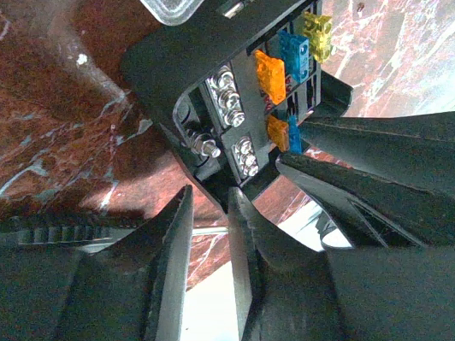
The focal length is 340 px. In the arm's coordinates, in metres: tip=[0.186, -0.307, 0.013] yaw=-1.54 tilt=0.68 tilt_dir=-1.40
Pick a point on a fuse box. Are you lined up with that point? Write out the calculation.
Fuse box: at (193, 55)
Going straight down, the gripper lands at: (195, 188)
Offset right in the picture ≈ -0.002 m
Offset up in the picture ≈ 0.069 m
Picture right, in the arm's axes = (cos(yaw), sin(yaw)) = (cos(-1.54), sin(-1.54)) = (0.031, -1.000)
Picture up, in the arm's axes = (-sin(yaw), cos(yaw)) = (1.000, 0.031)
Move = offset right × picture right + offset up × picture up = -0.002 × (0.031, -1.000) + 0.069 × (1.000, 0.031) = (0.069, 0.004) m
Target = tip + move = (0.186, -0.307) + (0.069, 0.004) = (0.255, -0.303) m
Length of the move = √(0.069² + 0.004²) = 0.069 m
Lined up (within 0.02 m)? 0.069 ≥ 0.02, so no
